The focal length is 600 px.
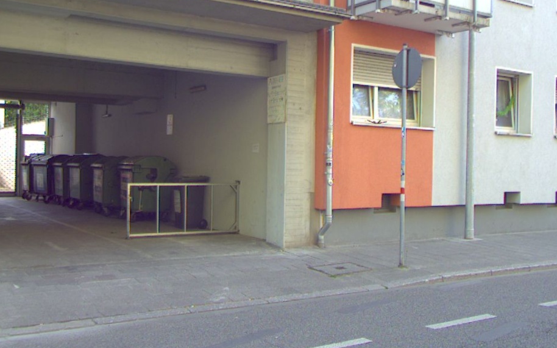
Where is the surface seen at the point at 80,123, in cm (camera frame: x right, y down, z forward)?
(-634, -155, 1864)

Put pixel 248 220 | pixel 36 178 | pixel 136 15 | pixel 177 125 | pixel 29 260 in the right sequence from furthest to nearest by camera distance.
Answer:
pixel 36 178
pixel 177 125
pixel 248 220
pixel 136 15
pixel 29 260

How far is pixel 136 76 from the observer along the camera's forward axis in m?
13.9

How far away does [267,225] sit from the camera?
10469 mm

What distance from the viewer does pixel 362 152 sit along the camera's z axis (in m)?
10.9

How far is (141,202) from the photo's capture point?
42.9ft

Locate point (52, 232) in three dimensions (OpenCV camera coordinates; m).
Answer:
(-3.96, 0.99, 10.19)

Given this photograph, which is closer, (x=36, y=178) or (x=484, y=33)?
(x=484, y=33)

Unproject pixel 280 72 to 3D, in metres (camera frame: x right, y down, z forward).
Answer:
(0.01, -1.65, 10.10)

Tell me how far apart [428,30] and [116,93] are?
291 inches

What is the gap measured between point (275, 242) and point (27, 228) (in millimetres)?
4500

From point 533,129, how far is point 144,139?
30.0 feet

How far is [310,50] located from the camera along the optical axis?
10379 mm

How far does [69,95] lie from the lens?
1545cm

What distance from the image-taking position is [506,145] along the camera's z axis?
13.4 m

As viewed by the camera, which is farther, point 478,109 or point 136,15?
point 478,109

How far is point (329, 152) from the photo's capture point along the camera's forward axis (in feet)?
34.4

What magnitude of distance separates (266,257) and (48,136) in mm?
14415

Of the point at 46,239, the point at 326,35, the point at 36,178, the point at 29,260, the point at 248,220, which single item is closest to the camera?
the point at 29,260

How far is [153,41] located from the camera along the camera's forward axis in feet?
30.5

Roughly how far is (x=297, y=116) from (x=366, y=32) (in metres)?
2.07

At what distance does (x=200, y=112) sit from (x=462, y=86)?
17.6 ft

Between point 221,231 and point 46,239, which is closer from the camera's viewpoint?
point 46,239
